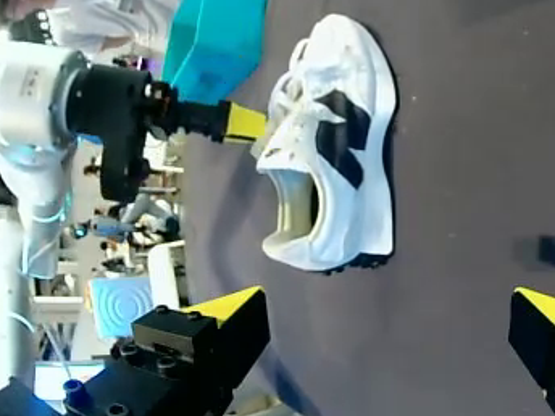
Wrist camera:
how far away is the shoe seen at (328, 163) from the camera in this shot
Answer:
around 308 millimeters
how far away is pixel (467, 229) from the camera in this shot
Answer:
around 259 millimeters
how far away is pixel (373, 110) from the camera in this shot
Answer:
around 327 millimeters
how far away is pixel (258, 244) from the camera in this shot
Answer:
around 611 millimeters
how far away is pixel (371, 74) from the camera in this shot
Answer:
around 326 millimeters
